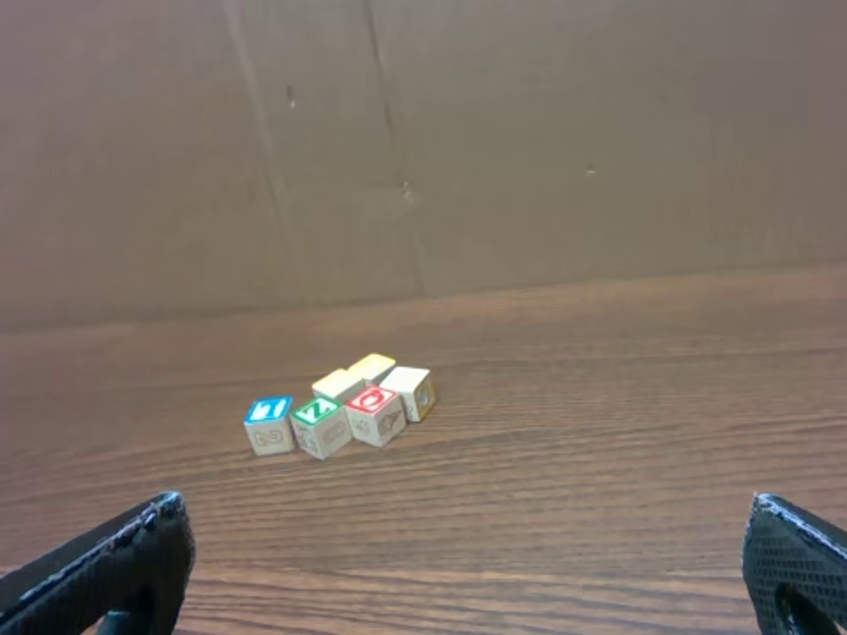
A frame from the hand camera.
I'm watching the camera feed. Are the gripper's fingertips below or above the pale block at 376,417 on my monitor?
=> Below
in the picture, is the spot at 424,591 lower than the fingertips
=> Yes
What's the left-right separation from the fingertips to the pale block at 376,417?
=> Left by 0.064 m
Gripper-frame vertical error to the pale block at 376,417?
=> Down by 0.164 m
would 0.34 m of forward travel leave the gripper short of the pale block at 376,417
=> No
